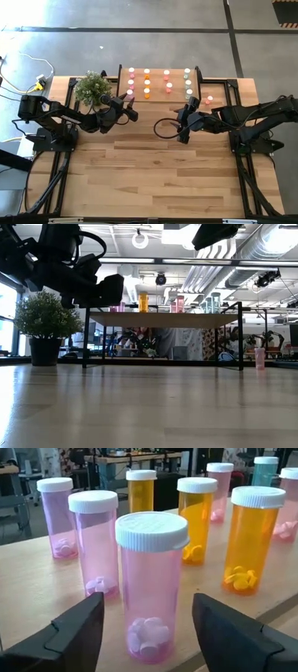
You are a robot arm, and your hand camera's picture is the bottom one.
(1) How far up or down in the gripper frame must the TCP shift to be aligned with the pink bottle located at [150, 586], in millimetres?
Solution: Up by 14 mm.
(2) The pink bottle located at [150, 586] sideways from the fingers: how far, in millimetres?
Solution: Left by 2 mm.
